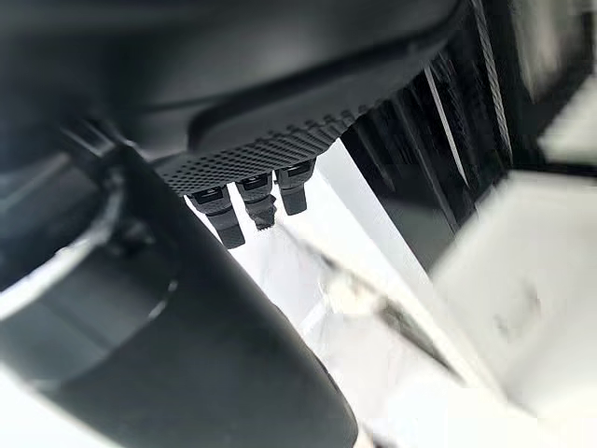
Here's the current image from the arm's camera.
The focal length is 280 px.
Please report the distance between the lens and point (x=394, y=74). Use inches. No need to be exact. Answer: approximately 3 inches
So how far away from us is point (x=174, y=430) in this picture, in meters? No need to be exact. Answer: approximately 0.06 meters
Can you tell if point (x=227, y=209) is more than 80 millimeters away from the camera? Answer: yes
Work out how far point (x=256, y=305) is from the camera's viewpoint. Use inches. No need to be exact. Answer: approximately 3 inches
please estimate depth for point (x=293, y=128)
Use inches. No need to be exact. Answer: approximately 3 inches
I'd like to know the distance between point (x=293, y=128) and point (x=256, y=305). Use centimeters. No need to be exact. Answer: approximately 5 centimeters
